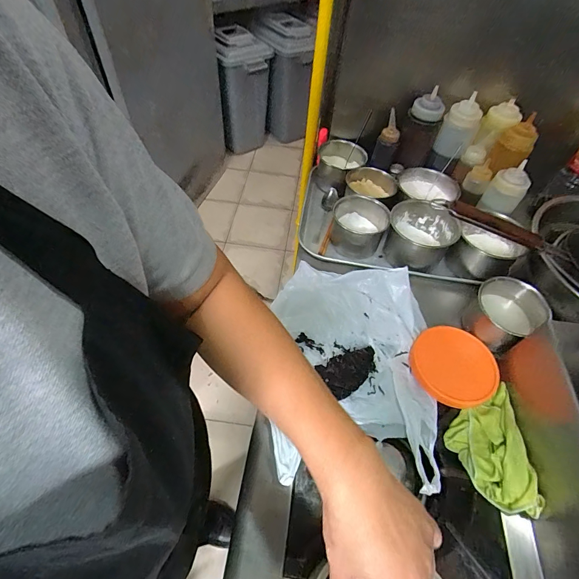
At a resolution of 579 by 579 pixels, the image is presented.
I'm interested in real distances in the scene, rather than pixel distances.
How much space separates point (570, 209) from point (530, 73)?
0.276 meters

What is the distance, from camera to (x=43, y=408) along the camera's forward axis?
0.169m

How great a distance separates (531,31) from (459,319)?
49.8cm

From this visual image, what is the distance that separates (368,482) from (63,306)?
9.48 inches

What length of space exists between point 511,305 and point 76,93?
27.98 inches

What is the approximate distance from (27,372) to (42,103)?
12.3 centimetres

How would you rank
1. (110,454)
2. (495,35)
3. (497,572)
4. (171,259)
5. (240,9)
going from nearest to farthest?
(110,454) < (171,259) < (497,572) < (495,35) < (240,9)

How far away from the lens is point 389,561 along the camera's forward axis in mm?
255

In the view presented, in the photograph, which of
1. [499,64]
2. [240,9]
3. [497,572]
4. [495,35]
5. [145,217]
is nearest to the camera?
[145,217]

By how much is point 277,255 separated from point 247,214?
315mm

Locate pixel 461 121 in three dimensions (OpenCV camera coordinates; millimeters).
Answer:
(347, -338, 699)

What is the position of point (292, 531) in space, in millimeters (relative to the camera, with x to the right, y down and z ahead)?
(4, 323, 464)

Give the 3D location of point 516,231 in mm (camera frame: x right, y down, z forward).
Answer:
(393, -100, 601)

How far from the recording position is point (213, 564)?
1042 millimetres

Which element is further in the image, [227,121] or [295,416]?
[227,121]

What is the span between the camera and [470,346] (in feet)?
1.957

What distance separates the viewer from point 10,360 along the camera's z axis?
0.504 feet

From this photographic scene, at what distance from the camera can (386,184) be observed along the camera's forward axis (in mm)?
811

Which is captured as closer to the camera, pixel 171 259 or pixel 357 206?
pixel 171 259

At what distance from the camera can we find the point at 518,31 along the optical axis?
570 millimetres

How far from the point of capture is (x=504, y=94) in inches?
29.07

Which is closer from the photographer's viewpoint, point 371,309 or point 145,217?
point 145,217

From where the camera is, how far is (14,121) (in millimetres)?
154
